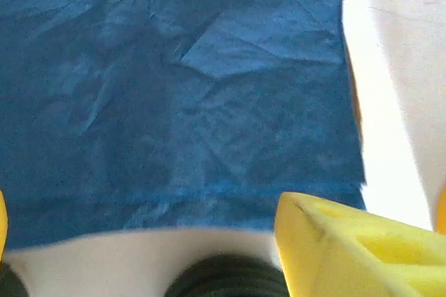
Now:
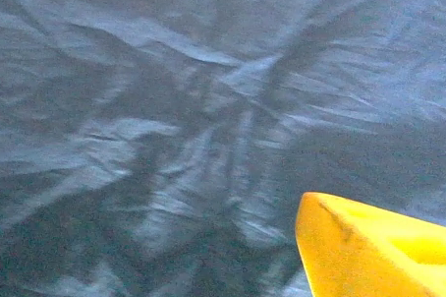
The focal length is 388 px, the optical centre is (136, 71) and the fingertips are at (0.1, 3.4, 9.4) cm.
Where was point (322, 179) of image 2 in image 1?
out of view
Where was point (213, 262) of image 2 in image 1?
[142, 48]
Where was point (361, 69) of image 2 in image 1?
out of view
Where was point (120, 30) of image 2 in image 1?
out of view
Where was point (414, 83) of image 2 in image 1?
out of view
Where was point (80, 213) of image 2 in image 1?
[67, 31]
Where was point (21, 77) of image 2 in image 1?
out of view
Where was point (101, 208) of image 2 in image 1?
[78, 27]
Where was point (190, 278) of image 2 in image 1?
[130, 57]
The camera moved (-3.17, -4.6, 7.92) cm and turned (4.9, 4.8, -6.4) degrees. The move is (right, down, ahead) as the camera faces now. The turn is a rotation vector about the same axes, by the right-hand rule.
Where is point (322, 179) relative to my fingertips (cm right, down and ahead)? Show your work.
In image 1: out of view, so can't triangulate
Depth ≈ 10.6 cm
Right of the camera = (x - centre x) · depth / focal length = (322 - 136) · 10.6 / 388 = 5.1 cm
Down from the camera = (y - centre y) · depth / focal length = (179 - 71) · 10.6 / 388 = 3.0 cm
Offset = (right, down, depth) - fingertips = (5.1, 3.0, 10.6) - (0.1, 3.4, 9.4) = (5.0, -0.4, 1.2) cm
If I closed now, would that point be between the fingertips? maybe
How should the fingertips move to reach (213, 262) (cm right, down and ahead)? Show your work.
In image 1: (142, 48)
Lens distortion: small
With the camera's turn undone = (142, 48) rotated by (-4.9, -4.8, 6.4) degrees = (110, 80)
Disparity in y = 80 - 262 = -182 px
Pixels from centre = 80 - 71 = 9 px
Depth = (focal length · move down - pixels from centre · move ahead) / disparity = (388 · (-4.6) - 9 · 7.92) / (-182) = (-1784.8 - 71.28) / (-182) = -1856.08 / (-182) = 10.2 cm
Right of the camera = (x - centre x) · depth / focal length = (213 - 136) · 10.2 / 388 = 2.0 cm
Down from the camera = (y - centre y) · depth / focal length = (262 - 71) · 10.2 / 388 = 5.0 cm
Offset = (right, down, depth) - fingertips = (2.0, 5.0, 10.2) - (0.1, 3.4, 9.4) = (1.9, 1.6, 0.8) cm
If I closed now, would that point be between the fingertips? no
